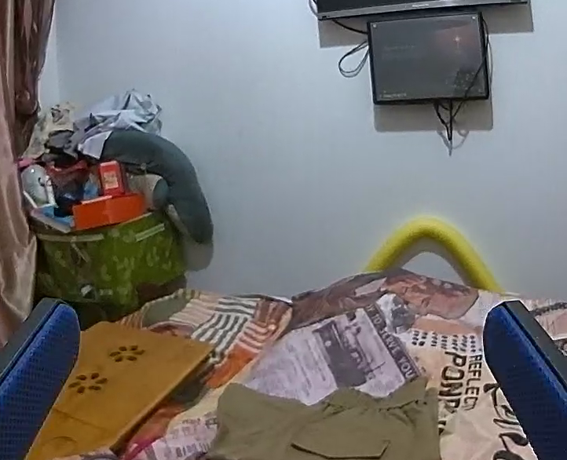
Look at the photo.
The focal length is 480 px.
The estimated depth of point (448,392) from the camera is 0.73 metres.
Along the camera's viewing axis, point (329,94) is 1.70 metres out.
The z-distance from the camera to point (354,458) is 0.53 metres.
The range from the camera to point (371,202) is 1.74 metres.
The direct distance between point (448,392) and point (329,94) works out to 1.23 metres.
